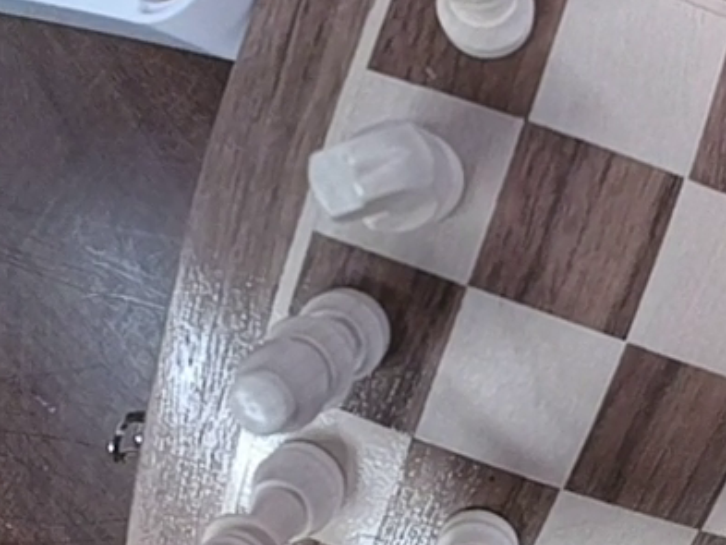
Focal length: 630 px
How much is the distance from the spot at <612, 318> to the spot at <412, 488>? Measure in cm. ~5 cm
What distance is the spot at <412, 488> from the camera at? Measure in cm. ~12 cm
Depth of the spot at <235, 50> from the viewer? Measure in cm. ~13 cm
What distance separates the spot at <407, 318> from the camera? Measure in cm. ~11 cm
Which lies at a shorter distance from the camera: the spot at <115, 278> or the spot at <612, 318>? the spot at <612, 318>
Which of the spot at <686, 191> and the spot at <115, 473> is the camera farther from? the spot at <115, 473>
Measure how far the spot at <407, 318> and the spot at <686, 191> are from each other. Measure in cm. ~5 cm
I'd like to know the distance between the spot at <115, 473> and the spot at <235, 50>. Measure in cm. ~12 cm
